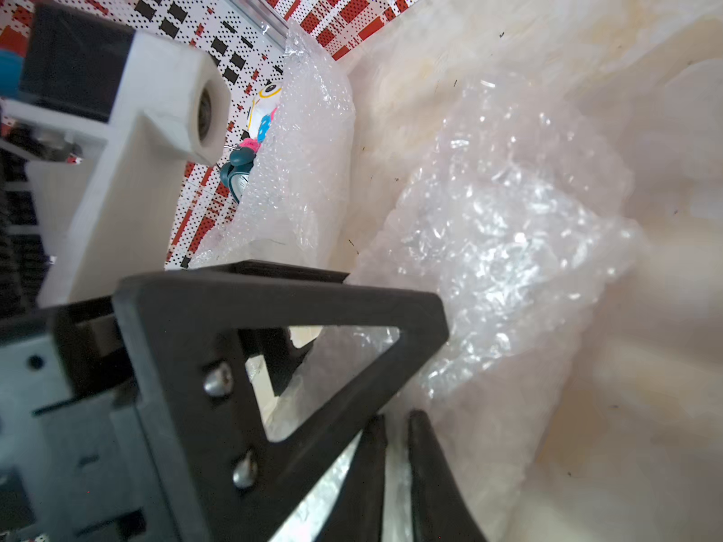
Tell me how far into the scene the spot at pixel (637,19) sits, measured from the camera. [m]
Around 0.155 metres
Is the spot at pixel (627,508) at a shallower depth than the spot at pixel (133,383)? Reply YES or NO.
NO
What's the z-distance of the spot at pixel (48,106) from the camera? [m]
Around 0.094 metres
In this picture, how far from the camera is the spot at pixel (553,38)? [m]
Around 0.198 metres
How distant is the spot at pixel (553,38) from the spot at pixel (663,179)? [m]
Around 0.139 metres
